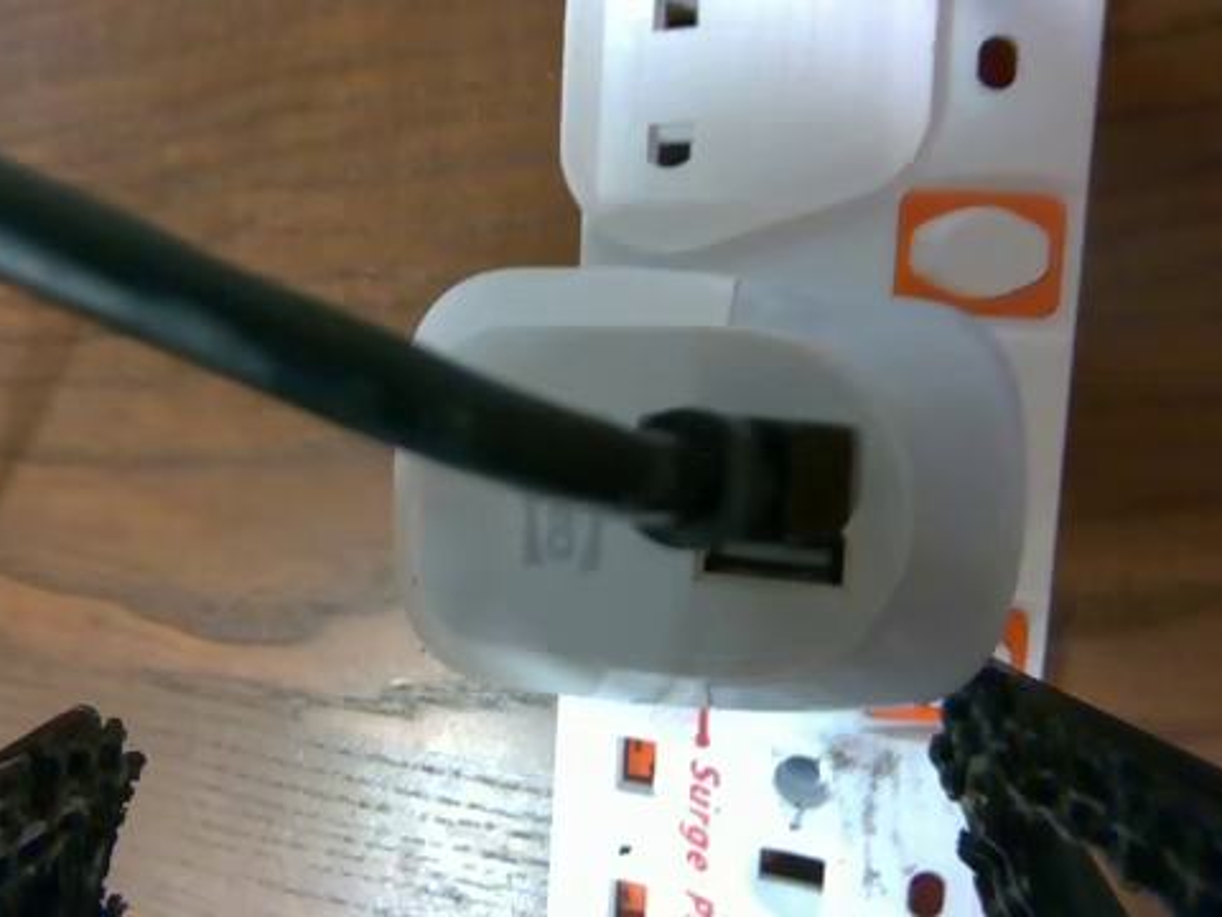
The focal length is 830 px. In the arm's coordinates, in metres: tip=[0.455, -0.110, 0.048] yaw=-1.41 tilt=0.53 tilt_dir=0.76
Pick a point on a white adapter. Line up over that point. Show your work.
White adapter: at (561, 607)
Where the gripper would land: (566, 682)
Error right in the image ≈ 0.009 m
Error up in the image ≈ 0.018 m
Image right, in the arm's axes = (cos(yaw), sin(yaw)) = (cos(-1.41), sin(-1.41)) = (0.160, -0.987)
Image up, in the arm's axes = (-sin(yaw), cos(yaw)) = (0.987, 0.160)
Move = error right * image right + error up * image up = 0.009 * (0.160, -0.987) + 0.018 * (0.987, 0.160) = (0.019, -0.006) m
Target = tip + move = (0.455, -0.110) + (0.019, -0.006) = (0.474, -0.116) m
Distance to move = sqrt(0.019^2 + (-0.006)^2) = 0.01992 m
Lined up before moving (within 0.02 m)? 0.01992 < 0.02, so yes
